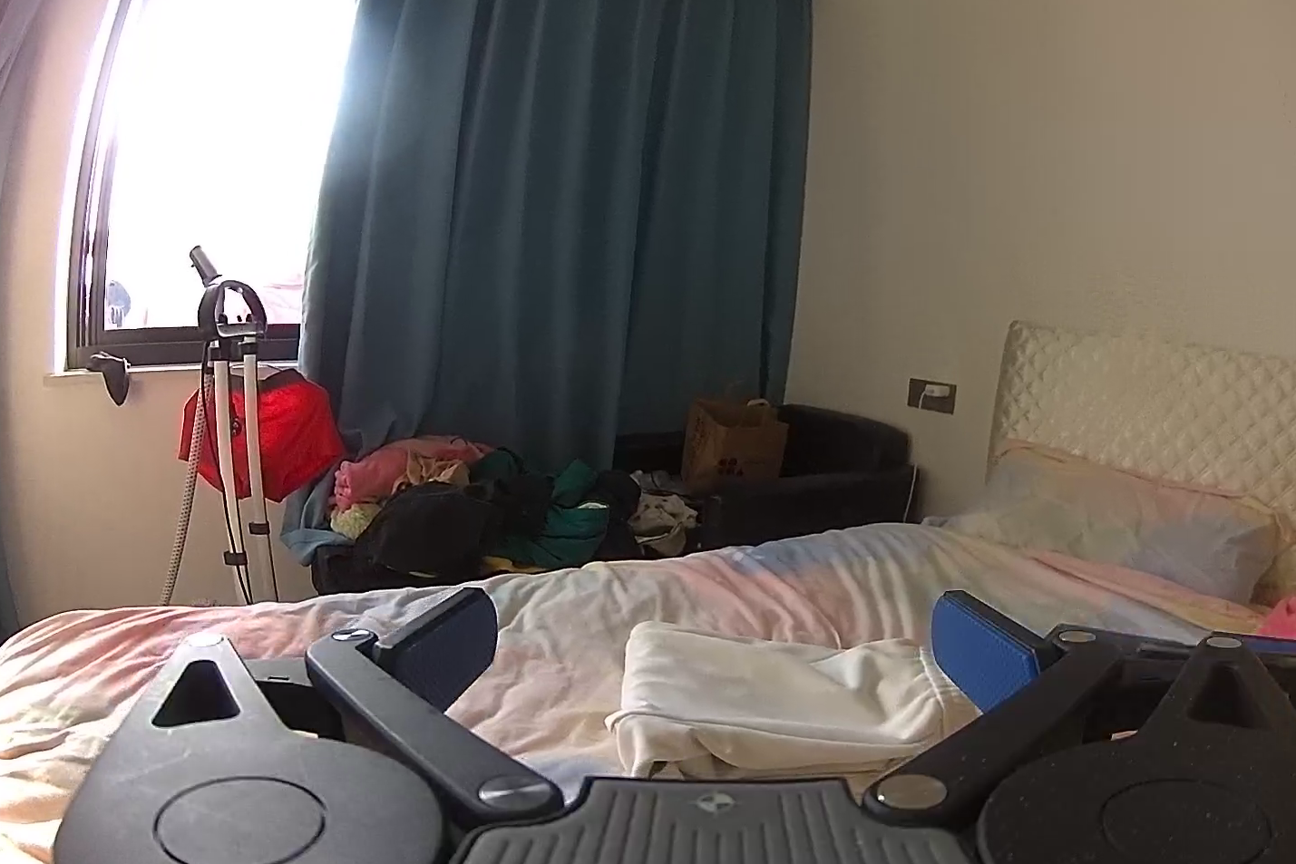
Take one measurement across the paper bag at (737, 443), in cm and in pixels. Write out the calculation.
Physical size ≈ 31.4 cm
Endpoints: (684, 445), (786, 443)
Size in the image = √((786 - 684)² + (445 - 443)²) = 102 px
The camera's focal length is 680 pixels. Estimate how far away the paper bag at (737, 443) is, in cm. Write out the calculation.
Distance = focal length × physical size / size in the image = 680 × 31.4 / 102 = 209.3 cm
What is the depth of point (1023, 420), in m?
1.528
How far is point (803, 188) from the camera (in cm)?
230.4
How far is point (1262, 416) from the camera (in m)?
1.013
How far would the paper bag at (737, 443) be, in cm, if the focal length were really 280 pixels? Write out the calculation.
Distance = focal length × physical size / size in the image = 280 × 31.4 / 102 = 86.2 cm
